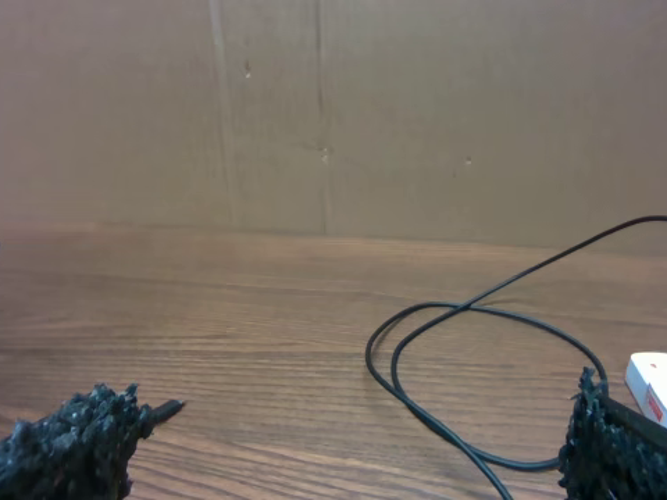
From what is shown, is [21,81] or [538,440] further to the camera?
[21,81]

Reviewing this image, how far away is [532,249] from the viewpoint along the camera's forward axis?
0.590m

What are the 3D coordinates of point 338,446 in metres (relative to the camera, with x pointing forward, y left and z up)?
(0.319, -0.004, -0.139)

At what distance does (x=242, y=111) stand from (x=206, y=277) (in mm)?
234

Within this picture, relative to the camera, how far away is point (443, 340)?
423mm

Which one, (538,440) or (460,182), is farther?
(460,182)

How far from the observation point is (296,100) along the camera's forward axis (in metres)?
0.601

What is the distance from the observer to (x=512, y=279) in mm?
513

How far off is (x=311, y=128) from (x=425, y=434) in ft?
1.393

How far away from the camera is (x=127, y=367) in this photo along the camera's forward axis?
41.1cm

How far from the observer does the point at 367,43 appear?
21.79 inches

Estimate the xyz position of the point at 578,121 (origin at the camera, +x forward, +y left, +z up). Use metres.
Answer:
(0.528, -0.297, 0.156)

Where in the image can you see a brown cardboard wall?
[360, 113]

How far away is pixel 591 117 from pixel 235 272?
0.472m

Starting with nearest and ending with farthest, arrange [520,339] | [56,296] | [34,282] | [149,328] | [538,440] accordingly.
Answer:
[538,440] < [520,339] < [149,328] < [56,296] < [34,282]

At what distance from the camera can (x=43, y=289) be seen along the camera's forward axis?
1.803 ft

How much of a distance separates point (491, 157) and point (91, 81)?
1.878 ft

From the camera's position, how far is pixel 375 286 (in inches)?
20.47

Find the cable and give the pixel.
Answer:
(506, 314)
